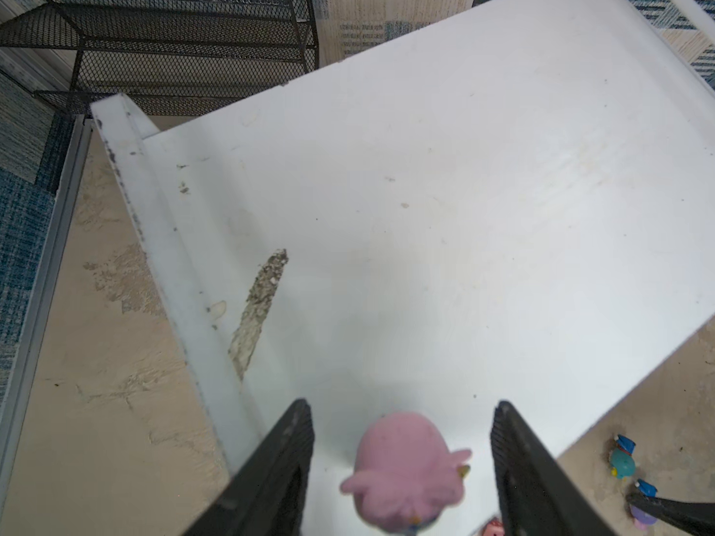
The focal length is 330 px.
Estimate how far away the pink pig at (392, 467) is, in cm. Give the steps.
Actual span ≈ 2.7 cm
Edges: (359, 445), (449, 505)
Span in the image = √((449 − 359)² + (505 − 445)²) = 108 px
Distance = focal length × actual span / span in the image = 330 × 2.7 / 108 = 8.3 cm
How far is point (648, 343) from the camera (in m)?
0.144
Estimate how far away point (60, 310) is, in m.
0.426
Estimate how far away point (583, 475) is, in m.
0.429
